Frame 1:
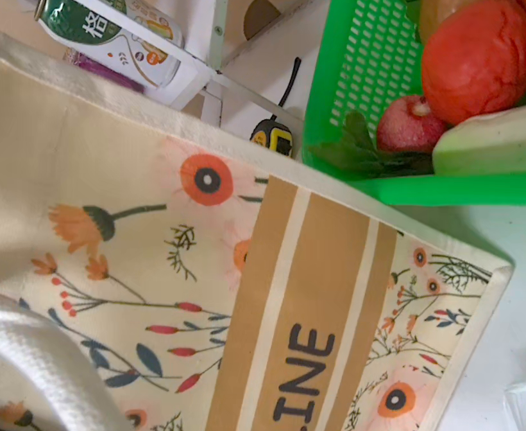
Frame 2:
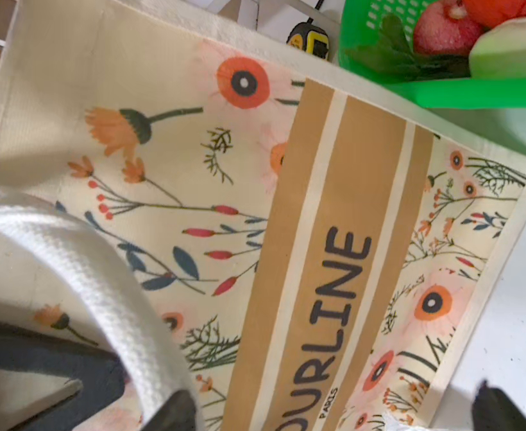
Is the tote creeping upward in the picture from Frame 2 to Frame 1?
no
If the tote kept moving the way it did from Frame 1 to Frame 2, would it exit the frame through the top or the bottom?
the top
